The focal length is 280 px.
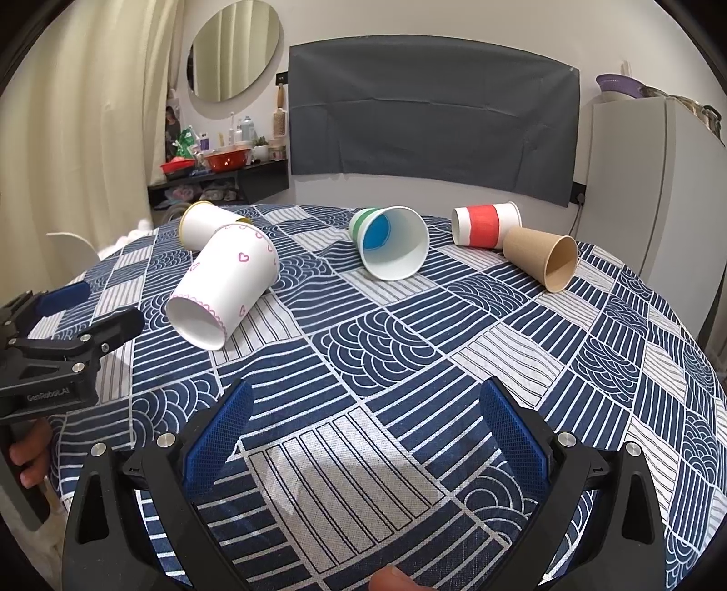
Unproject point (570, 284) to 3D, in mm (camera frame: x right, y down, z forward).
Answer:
(277, -25, 294)

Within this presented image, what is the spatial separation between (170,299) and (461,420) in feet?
0.665

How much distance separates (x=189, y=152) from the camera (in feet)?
3.449

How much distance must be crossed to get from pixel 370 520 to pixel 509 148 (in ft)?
3.651

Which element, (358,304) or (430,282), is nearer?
(358,304)

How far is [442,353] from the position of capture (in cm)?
19.6

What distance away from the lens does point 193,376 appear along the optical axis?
16.6cm

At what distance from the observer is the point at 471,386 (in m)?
0.168

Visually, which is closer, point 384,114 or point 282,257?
point 282,257

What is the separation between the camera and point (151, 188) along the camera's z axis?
940 mm

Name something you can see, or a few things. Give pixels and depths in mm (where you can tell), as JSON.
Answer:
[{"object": "table", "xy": [636, 363]}, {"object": "green-banded cup", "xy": [390, 245], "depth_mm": 319}]

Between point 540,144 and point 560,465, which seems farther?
point 540,144

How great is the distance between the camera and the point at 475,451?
0.128 meters

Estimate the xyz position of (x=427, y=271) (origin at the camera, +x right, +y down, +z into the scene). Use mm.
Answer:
(74, -36, 307)

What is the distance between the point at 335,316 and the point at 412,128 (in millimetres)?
940

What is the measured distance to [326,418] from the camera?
14.9 cm

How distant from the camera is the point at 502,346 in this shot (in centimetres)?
20.0

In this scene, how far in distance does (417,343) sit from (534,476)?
0.148 metres
